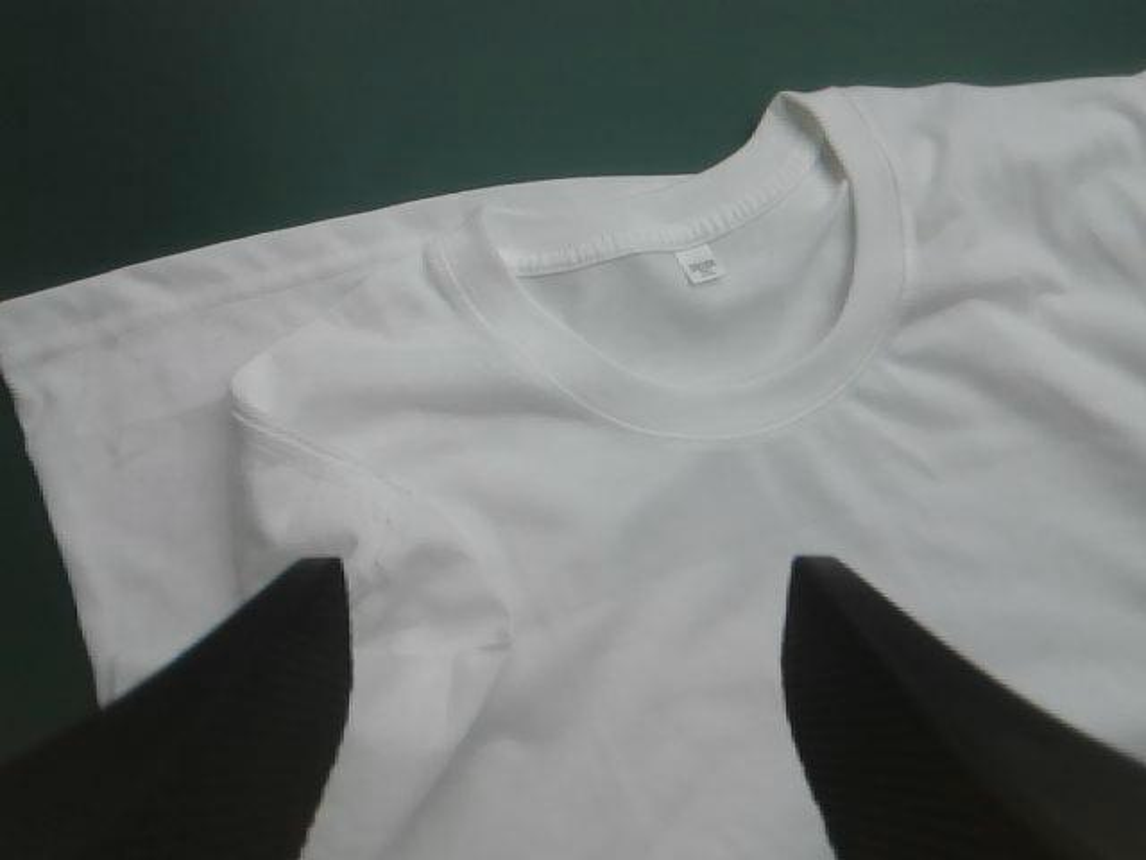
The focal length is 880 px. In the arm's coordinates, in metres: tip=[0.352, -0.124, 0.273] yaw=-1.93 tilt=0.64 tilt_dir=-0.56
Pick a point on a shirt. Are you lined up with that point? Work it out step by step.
Shirt: at (717, 536)
Where the gripper would land if lowered vertically: (491, 626)
Offset right in the image ≈ 0.083 m
Offset up in the image ≈ 0.029 m
Image right, in the arm's axes = (cos(yaw), sin(yaw)) = (cos(-1.93), sin(-1.93)) = (-0.352, -0.936)
Image up, in the arm's axes = (-sin(yaw), cos(yaw)) = (0.936, -0.352)
Move = offset right · image right + offset up · image up = 0.083 · (-0.352, -0.936) + 0.029 · (0.936, -0.352) = (-0.002, -0.088) m
Target = tip + move = (0.352, -0.124) + (-0.002, -0.088) = (0.350, -0.212) m
Distance to move = √((-0.002)² + (-0.088)²) = 0.088 m
Lined up (within 0.02 m)? 0.088 ≥ 0.02, so no
